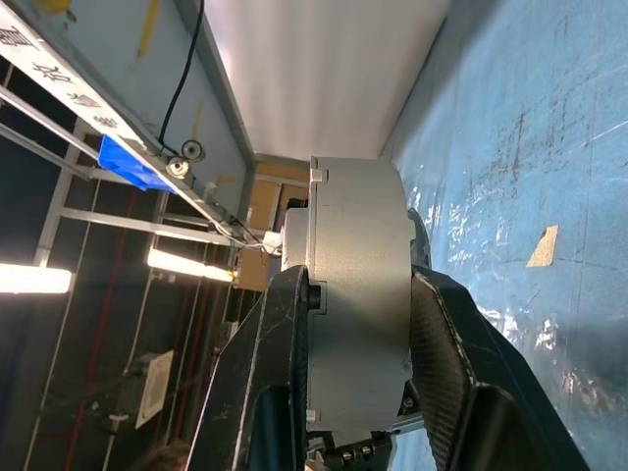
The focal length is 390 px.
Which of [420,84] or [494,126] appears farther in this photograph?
[420,84]

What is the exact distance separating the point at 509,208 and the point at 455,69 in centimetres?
33.2

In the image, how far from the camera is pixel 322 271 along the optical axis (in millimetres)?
91

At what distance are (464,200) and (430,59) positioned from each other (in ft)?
1.507

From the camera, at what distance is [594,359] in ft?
0.608

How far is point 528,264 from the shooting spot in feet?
0.871

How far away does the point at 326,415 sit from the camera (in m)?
0.100

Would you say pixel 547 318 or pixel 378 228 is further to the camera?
pixel 547 318

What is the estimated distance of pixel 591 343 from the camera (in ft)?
0.618

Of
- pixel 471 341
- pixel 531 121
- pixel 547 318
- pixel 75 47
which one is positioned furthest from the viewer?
pixel 75 47

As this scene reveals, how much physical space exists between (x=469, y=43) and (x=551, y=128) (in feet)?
0.999

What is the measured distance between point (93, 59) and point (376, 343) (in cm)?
45.5

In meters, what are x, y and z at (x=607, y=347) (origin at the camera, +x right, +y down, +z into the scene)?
(0.138, 0.051, 0.178)

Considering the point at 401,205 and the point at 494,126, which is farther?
the point at 494,126

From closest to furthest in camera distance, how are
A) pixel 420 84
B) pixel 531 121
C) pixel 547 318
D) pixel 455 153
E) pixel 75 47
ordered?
pixel 547 318
pixel 531 121
pixel 75 47
pixel 455 153
pixel 420 84

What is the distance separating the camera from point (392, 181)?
10.6 centimetres

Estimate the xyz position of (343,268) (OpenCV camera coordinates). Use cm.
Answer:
(0.8, 0.7, 9.1)

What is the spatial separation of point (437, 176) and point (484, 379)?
526mm

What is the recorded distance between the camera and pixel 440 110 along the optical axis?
603mm

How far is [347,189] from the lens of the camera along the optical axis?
103mm

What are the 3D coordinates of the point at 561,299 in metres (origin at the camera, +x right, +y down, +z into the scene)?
(0.144, 0.036, 0.219)

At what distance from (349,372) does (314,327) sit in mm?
15

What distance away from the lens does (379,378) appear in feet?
0.305
